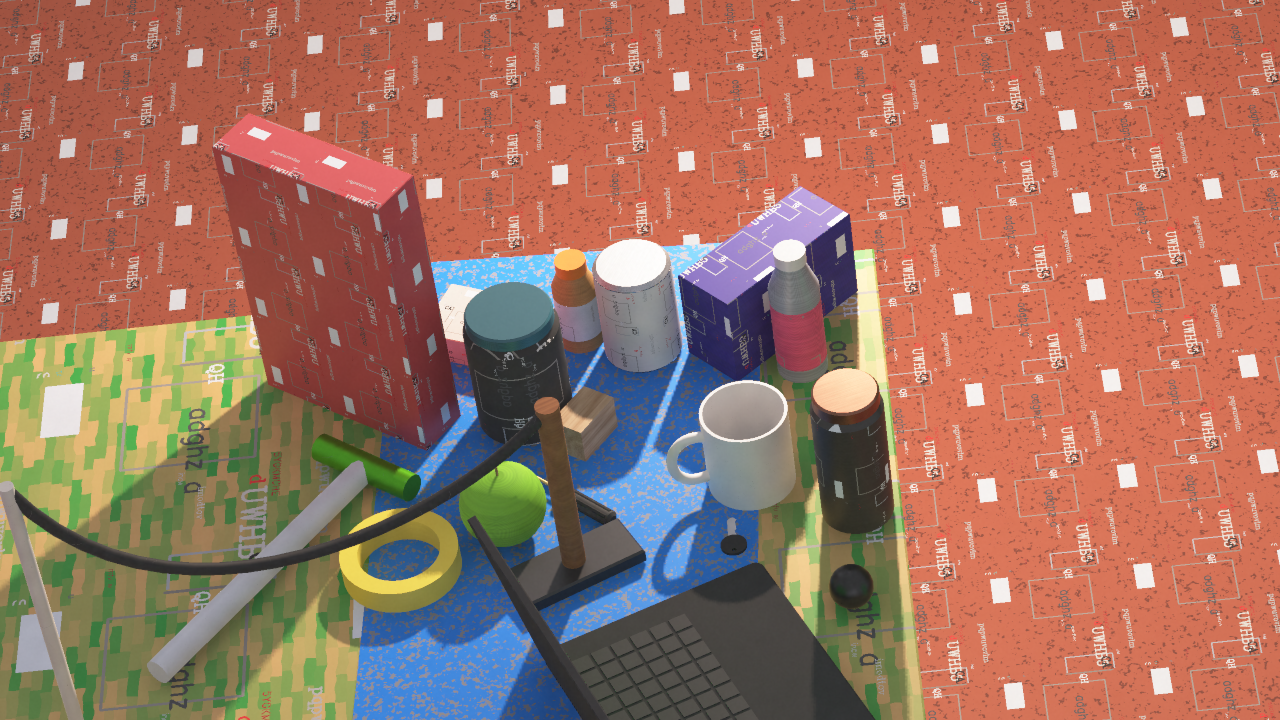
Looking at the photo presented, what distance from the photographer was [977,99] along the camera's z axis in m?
5.353

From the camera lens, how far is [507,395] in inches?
153.22

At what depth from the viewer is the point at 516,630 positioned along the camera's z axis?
3770 mm

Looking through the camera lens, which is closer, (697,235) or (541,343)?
(541,343)

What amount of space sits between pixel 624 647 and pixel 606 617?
5.5cm

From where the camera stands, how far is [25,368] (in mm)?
4104

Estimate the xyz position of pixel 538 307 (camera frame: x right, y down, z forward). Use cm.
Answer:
(-9.3, -4.8, 387.9)

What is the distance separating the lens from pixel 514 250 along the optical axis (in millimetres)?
5241

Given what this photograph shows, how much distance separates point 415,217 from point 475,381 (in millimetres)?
186

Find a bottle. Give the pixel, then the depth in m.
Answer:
[576,302], 3.984 m

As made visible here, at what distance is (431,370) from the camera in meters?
3.913

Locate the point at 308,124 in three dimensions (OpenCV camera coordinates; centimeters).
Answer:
(-42.8, -30.4, 546.9)

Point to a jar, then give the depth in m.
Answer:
[851,451], 3.732 m

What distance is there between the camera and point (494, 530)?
3.806 meters

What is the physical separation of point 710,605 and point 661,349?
32.7 centimetres

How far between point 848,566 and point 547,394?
1.161 ft

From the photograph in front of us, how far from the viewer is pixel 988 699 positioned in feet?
15.110

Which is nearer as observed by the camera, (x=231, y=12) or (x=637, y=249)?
(x=637, y=249)
